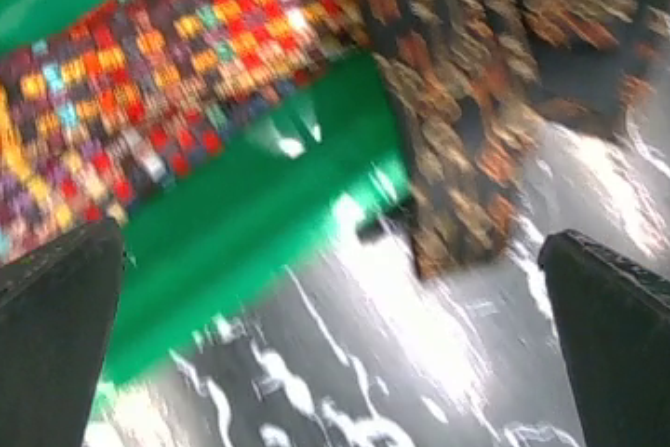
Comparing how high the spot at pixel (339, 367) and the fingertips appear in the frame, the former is lower.
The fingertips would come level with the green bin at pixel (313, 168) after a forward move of 3.7 in.
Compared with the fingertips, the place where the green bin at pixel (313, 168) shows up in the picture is higher.
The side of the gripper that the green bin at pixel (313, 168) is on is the left.
